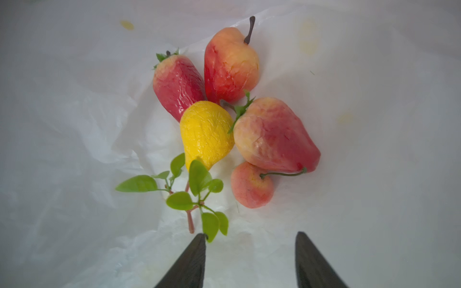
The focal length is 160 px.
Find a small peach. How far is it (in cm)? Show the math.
Pixel: (251, 185)
Endpoints: (233, 171), (268, 202)
Apparent span = √((268 − 233)² + (202 − 171)²) = 47 px
Actual span ≈ 3.9 cm
Depth = focal length × actual span ÷ apparent span = 160 × 3.9 ÷ 47 = 13.3 cm
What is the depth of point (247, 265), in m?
0.162
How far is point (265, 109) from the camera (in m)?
0.119
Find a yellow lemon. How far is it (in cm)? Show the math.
Pixel: (206, 133)
Endpoints: (203, 101), (211, 166)
Apparent span = √((211 − 203)² + (166 − 101)²) = 65 px
Actual span ≈ 5.7 cm
Depth = focal length × actual span ÷ apparent span = 160 × 5.7 ÷ 65 = 14.0 cm
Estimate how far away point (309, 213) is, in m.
0.145
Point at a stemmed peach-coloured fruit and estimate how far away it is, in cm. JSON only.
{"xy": [230, 66], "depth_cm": 14.6}
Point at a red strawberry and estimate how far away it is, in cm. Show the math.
Pixel: (178, 86)
Endpoints: (159, 100), (198, 71)
Apparent span = √((198 − 159)² + (100 − 71)²) = 49 px
Actual span ≈ 5.3 cm
Depth = focal length × actual span ÷ apparent span = 160 × 5.3 ÷ 49 = 17.3 cm
